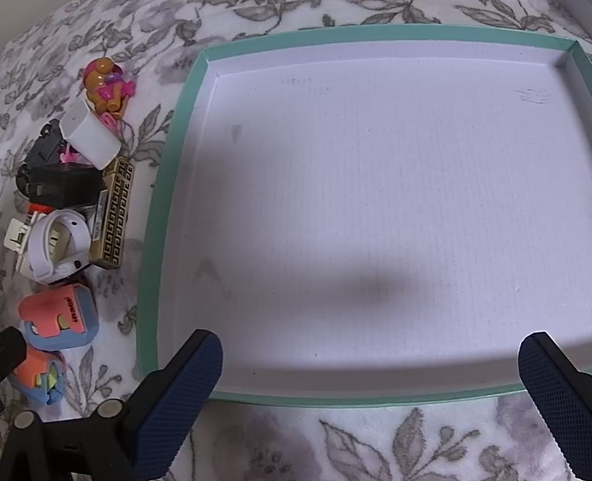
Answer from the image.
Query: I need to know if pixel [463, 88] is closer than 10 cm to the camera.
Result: no
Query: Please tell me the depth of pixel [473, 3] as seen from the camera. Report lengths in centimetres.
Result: 24.5 cm
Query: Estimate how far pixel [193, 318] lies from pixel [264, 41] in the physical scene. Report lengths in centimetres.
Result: 19.6 cm
